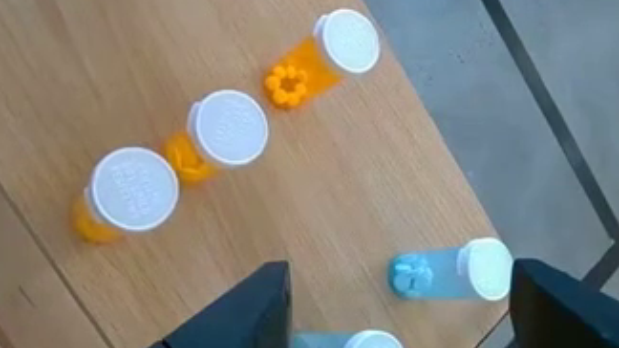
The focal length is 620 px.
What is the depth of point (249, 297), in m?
0.09
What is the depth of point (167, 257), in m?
0.25
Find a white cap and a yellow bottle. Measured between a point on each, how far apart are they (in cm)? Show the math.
White cap: pixel (134, 184), depth ~ 18.9 cm
Yellow bottle: pixel (333, 56), depth ~ 23.7 cm
Difference in the image plane ~ 7.6 cm
Depth difference = 23.7 - 18.9 = 4.8 cm
Total distance = sqrt(difference in the image plane**2 + depth difference**2) = sqrt(7.6**2 + 4.8**2) = 9.0 cm
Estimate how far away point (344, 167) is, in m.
0.31
